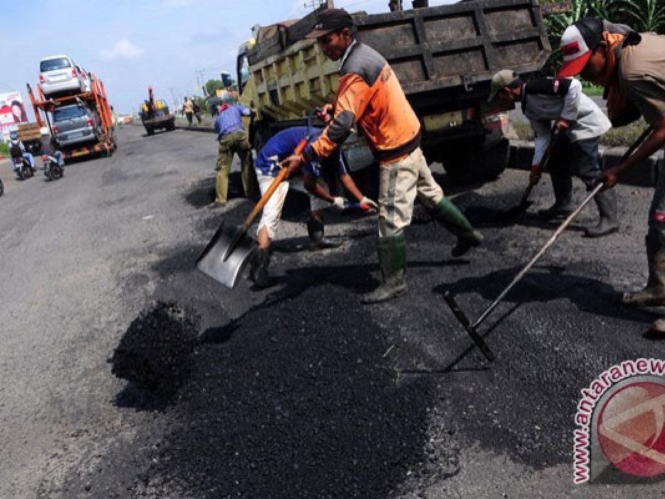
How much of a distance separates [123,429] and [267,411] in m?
0.87

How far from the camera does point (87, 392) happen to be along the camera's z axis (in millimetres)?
3460

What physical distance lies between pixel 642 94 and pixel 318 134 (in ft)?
9.00

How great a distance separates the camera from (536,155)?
5039 millimetres

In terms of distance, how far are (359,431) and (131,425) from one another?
136 centimetres

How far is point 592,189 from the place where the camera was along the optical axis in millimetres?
3483

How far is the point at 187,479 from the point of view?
2.50 meters

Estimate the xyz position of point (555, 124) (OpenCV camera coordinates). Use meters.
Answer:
(2.04, -1.14, 4.74)

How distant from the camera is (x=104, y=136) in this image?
68.2 ft

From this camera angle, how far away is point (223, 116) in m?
7.95

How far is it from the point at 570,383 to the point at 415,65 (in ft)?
12.5

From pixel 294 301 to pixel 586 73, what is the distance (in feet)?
8.33

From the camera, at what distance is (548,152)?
490 centimetres

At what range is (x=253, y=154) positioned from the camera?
9652mm

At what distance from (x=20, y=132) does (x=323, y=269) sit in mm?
28814

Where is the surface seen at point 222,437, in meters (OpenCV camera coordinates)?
(-0.57, 0.97, 2.71)

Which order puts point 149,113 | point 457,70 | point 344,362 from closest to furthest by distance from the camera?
1. point 344,362
2. point 457,70
3. point 149,113

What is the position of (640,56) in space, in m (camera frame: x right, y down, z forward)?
(1.55, -0.97, 2.60)

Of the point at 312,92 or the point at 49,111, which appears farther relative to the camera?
the point at 49,111

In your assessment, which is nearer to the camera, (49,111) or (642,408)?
(642,408)

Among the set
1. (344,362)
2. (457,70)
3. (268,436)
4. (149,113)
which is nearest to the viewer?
(268,436)

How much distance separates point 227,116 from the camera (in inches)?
313

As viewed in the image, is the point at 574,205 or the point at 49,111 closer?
the point at 574,205
